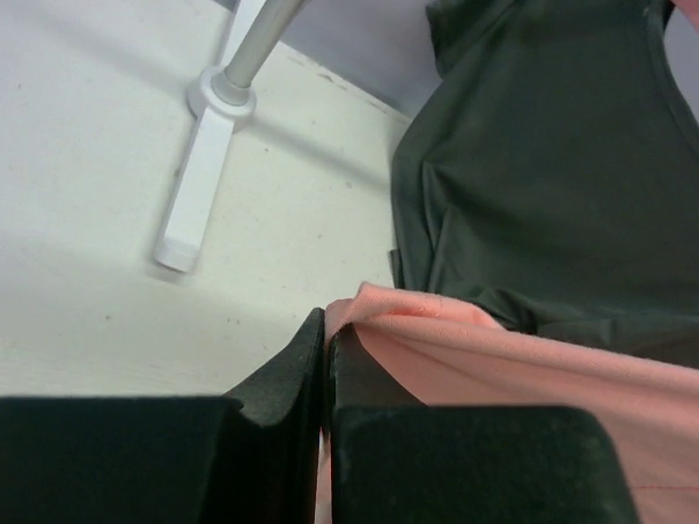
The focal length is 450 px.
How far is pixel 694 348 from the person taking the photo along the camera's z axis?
1.163 feet

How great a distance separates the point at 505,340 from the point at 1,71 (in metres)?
0.41

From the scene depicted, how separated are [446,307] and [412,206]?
0.42 meters

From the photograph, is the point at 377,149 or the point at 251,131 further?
the point at 377,149

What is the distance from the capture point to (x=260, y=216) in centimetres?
41.9

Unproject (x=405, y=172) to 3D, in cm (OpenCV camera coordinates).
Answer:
(6.8, -10.8, 55.2)

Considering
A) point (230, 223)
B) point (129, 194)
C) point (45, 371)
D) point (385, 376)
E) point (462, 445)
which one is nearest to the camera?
point (462, 445)

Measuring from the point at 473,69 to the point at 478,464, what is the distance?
55.6 cm

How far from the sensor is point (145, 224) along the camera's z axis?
1.165 ft

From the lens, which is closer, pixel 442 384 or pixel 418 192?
pixel 442 384

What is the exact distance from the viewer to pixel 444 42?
1.793 feet

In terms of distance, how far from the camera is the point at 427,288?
48.5 centimetres

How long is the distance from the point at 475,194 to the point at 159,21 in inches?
15.14

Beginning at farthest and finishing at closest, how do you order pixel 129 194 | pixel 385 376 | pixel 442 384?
1. pixel 129 194
2. pixel 442 384
3. pixel 385 376

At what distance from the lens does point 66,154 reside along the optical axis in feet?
1.12

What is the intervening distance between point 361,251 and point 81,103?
280 millimetres

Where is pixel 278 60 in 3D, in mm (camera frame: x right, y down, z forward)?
(-82, -231, 519)

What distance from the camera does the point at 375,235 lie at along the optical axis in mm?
493

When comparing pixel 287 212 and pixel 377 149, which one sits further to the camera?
pixel 377 149

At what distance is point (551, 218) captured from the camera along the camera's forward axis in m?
0.48

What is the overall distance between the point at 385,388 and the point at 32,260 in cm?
31.0

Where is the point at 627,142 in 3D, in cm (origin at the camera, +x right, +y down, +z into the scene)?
(25.7, -11.0, 41.4)

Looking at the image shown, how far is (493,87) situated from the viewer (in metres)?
0.51
